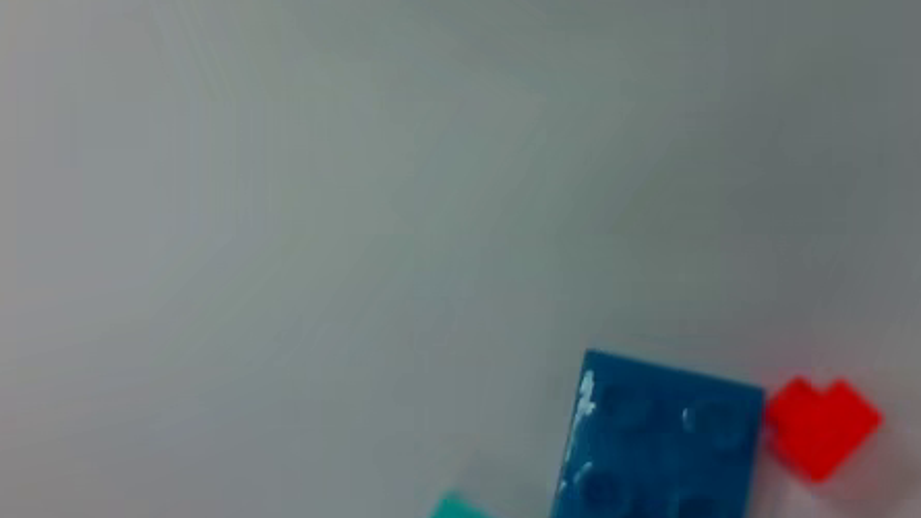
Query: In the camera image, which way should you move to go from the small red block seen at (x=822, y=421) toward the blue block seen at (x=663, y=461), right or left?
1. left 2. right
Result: 1
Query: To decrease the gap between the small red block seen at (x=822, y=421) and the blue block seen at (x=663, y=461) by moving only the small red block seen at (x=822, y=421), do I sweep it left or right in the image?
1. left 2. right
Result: 1
